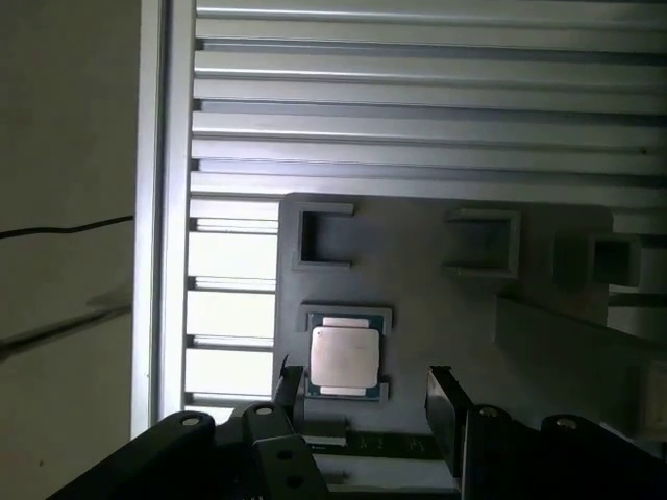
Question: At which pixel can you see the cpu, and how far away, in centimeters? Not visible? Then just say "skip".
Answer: (344, 357), 25.5 centimeters

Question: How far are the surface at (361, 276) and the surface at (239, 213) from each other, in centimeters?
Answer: roughly 9.1 centimeters

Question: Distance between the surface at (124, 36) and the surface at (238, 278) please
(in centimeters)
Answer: roughly 112.7 centimeters

